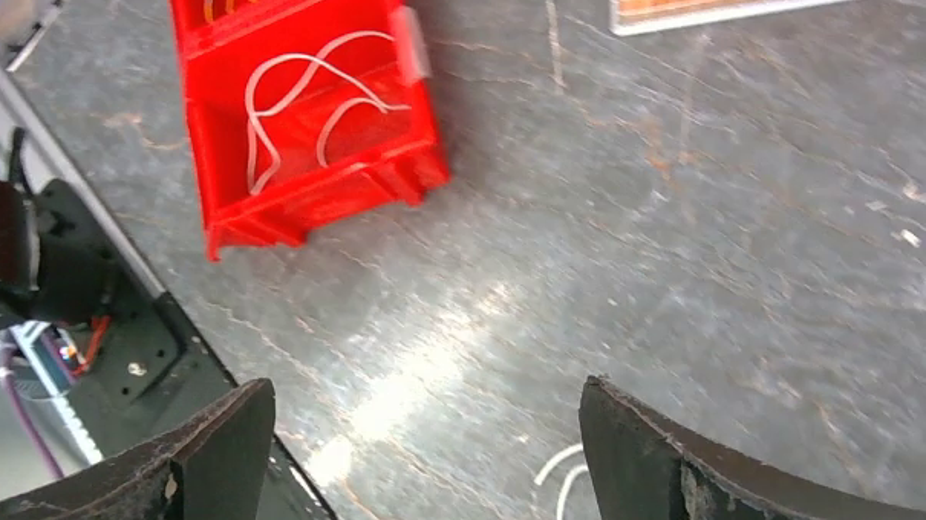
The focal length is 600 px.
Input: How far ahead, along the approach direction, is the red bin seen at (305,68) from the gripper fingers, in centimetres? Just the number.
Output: 29.5
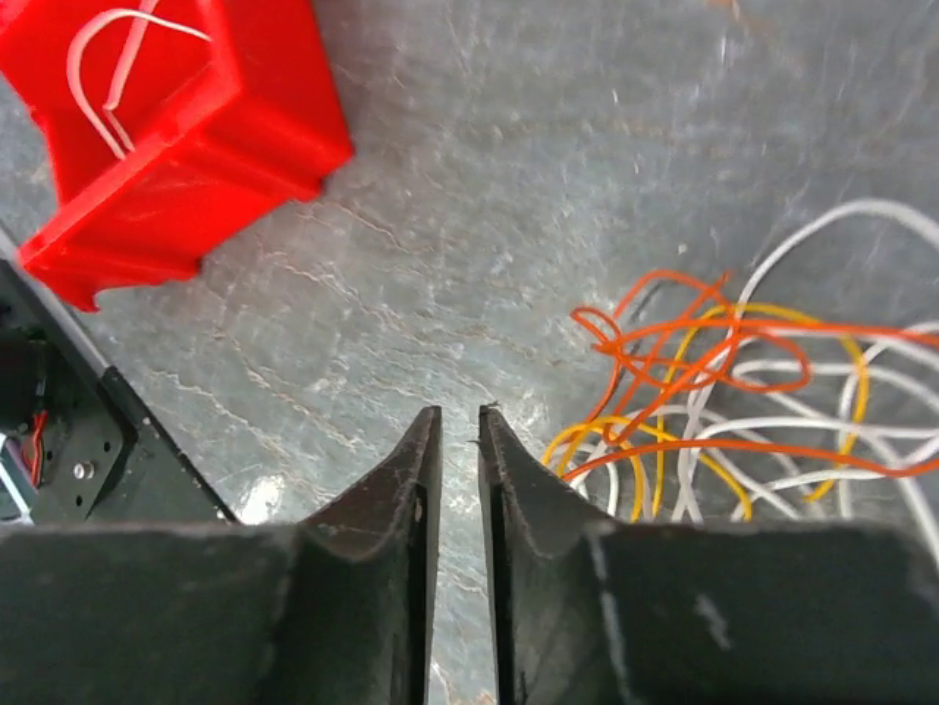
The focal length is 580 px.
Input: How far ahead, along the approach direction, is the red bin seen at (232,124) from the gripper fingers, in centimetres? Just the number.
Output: 11.2
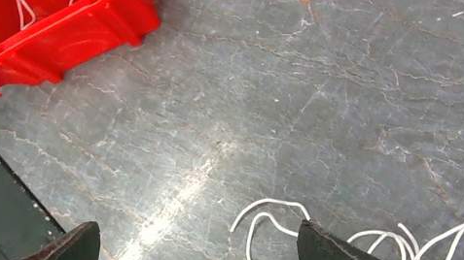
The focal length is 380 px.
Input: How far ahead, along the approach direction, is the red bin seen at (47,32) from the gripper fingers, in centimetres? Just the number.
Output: 19.8
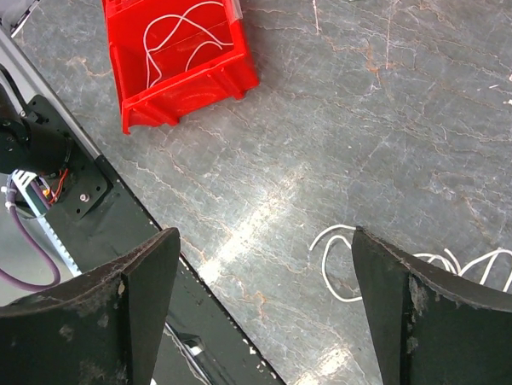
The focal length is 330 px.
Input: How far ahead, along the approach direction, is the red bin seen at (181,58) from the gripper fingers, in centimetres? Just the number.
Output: 31.9
